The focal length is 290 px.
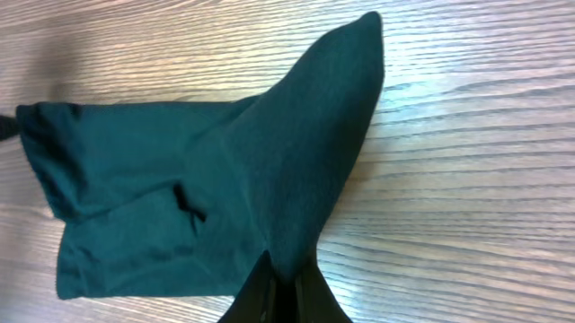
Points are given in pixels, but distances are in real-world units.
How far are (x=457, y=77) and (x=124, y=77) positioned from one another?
0.301 metres

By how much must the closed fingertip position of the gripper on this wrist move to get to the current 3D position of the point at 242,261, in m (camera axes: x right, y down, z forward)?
(-0.038, 0.056, 0.166)

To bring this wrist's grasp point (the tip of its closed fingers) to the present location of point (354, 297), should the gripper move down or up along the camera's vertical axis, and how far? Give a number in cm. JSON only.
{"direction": "down", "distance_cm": 8.1}

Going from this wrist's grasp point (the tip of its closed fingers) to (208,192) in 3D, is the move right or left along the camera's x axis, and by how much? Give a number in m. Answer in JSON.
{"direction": "left", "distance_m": 0.070}

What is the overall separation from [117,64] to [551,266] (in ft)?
1.335

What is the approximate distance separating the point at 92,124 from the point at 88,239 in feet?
0.392

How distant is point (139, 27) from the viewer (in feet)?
0.932

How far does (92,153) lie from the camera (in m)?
0.292

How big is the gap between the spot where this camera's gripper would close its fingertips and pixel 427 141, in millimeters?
170

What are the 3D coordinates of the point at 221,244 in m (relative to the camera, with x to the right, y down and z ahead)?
(-0.057, 0.077, 0.264)

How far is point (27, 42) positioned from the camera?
330 millimetres

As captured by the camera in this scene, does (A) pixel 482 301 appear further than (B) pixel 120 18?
No

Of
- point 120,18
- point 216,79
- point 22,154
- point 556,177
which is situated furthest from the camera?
point 22,154

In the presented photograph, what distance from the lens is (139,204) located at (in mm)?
284

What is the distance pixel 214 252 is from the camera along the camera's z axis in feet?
0.868

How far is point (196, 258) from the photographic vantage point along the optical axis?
0.270m

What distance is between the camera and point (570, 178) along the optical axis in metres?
0.194

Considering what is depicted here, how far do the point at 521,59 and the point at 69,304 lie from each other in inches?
19.92

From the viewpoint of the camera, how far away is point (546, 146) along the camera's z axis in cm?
19.7

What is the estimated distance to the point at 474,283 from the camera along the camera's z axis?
0.216 m

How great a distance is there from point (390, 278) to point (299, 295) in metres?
0.200

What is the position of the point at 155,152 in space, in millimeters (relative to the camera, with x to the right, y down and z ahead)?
(-123, -7, 277)

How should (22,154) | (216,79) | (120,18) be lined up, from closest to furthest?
(216,79), (120,18), (22,154)

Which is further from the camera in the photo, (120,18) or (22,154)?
(22,154)

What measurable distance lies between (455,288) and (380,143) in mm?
125

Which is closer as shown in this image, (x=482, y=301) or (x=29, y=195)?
(x=482, y=301)

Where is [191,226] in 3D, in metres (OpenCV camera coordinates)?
(-0.086, 0.061, 0.269)
